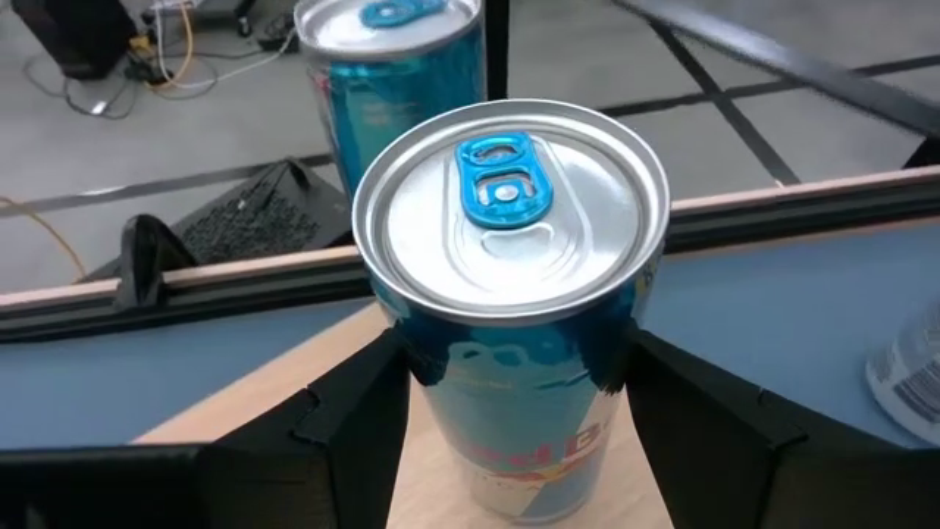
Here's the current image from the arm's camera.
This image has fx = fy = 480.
[request] What's the z-distance of the canned beverage at (x=510, y=206) from the camera? No need to be exact. Tell me briefly.
[reply] It's about 8cm away.
[request] open gripper how much for the canned beverage at (x=510, y=206)? No need to be exact. Tell me briefly.
[reply] It's about 5cm across.
[request] how long the canned beverage at (x=510, y=206) is? No need to be exact. Tell me briefly.
[reply] Roughly 8cm.
